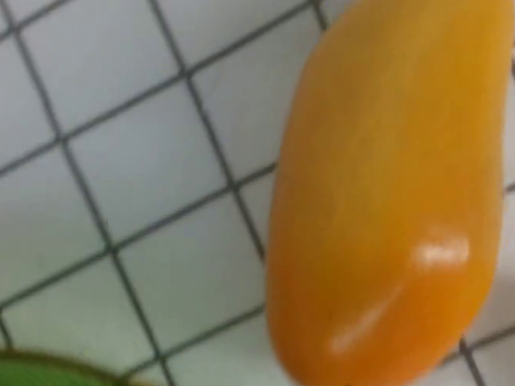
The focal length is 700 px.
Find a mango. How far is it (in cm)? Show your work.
Position in the image: (384, 212)
Opposite edges: (276, 184), (501, 199)
Span in pixels = sqrt((501 - 276)^2 + (199 - 184)^2) = 225 px
Actual span: about 6.2 cm
Depth = focal length * actual span / span in pixels = 700 * 6.2 / 225 = 19.3 cm
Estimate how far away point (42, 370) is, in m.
0.230
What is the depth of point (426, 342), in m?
0.184
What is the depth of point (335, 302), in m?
0.183
